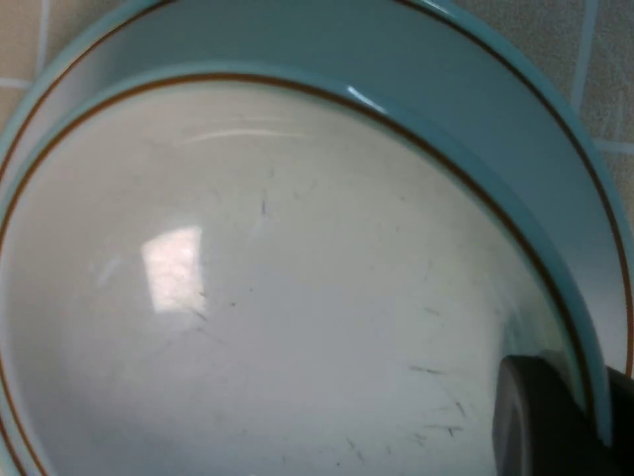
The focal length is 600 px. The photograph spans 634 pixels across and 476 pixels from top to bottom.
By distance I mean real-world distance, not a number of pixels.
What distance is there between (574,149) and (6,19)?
0.172 m

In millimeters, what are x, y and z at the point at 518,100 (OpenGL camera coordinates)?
(51, 35, -150)

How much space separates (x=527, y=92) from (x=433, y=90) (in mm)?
23

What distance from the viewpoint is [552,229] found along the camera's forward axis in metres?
0.147

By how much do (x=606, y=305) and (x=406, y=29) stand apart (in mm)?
86

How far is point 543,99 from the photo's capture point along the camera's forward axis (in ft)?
0.493

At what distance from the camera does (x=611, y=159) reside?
15.0cm

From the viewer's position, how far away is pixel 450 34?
15.3cm

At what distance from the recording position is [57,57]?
181 mm

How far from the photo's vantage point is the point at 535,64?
0.153m

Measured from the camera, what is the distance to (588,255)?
147mm

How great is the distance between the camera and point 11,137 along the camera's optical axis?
185 mm

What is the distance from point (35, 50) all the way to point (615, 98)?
0.550 ft

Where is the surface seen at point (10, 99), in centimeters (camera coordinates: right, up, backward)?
(-9.6, 4.3, -19.1)

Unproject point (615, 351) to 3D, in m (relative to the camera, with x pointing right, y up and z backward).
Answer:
(0.074, -0.028, -0.147)

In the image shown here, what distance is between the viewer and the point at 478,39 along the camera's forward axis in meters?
0.153

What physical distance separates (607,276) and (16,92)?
0.180m
